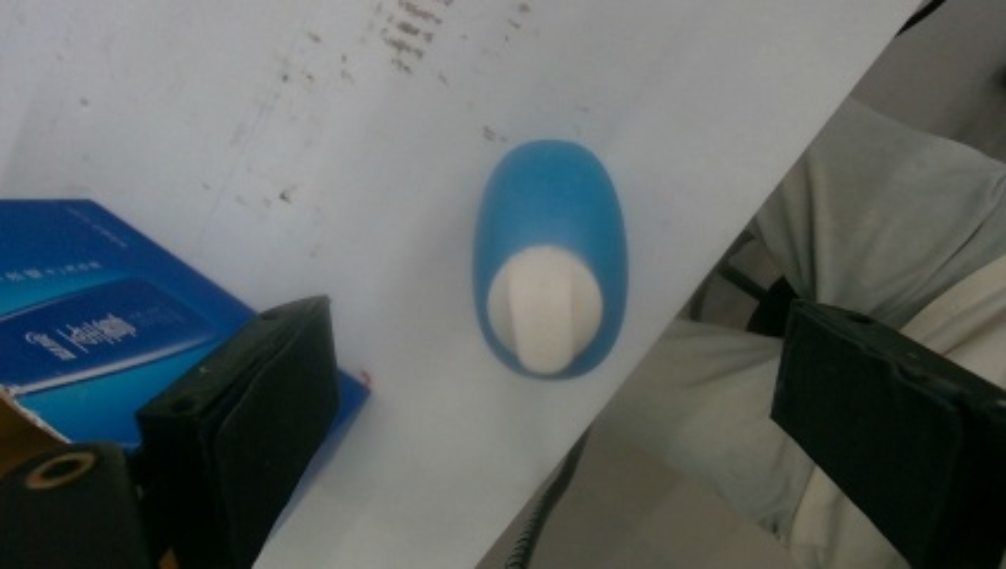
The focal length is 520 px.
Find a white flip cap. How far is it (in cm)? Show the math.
Location: (546, 276)
Endpoints: (506, 348), (581, 263)
Size in the image = √((581 - 506)² + (348 - 263)²) = 113 px
Actual size ≈ 3.3 cm
Distance = focal length · actual size / size in the image = 520 · 3.3 / 113 = 15.2 cm
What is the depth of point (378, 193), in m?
0.34
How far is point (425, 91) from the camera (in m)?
0.32
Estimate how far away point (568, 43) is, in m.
0.30
